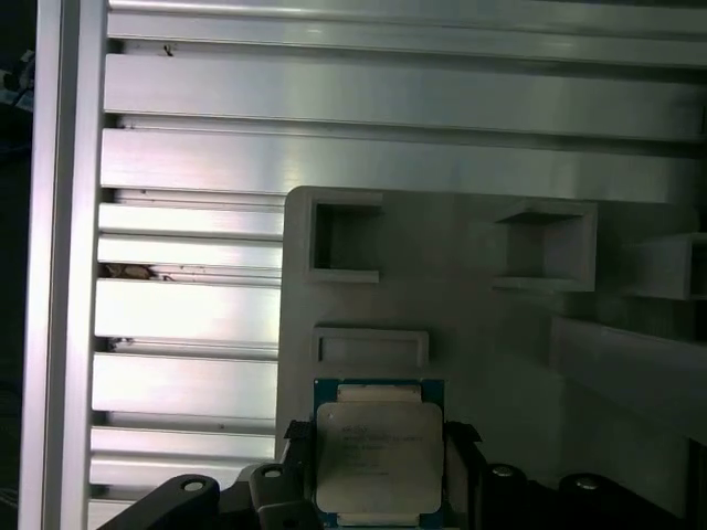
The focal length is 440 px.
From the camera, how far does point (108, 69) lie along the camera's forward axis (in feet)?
0.744

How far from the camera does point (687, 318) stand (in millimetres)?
226

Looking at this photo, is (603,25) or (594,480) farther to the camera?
(603,25)

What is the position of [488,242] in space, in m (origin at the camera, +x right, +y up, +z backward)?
(0.069, 0.014, -0.223)

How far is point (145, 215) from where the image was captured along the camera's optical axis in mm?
229

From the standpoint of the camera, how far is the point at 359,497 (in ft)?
0.458

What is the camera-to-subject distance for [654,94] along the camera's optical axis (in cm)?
22.9

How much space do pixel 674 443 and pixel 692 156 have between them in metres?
0.152

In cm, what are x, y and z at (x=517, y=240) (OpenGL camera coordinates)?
(8.4, 1.6, -22.3)

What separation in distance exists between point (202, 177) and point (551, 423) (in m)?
0.223

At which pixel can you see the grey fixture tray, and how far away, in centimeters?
[475, 331], 22.4 centimeters

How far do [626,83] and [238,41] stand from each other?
0.679 feet

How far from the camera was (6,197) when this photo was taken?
1011 millimetres

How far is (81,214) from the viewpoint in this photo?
0.748 ft

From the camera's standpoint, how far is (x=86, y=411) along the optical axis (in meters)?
0.229

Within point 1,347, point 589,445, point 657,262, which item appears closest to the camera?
point 657,262

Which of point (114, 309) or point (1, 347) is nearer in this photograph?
point (114, 309)

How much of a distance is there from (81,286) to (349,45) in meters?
0.190
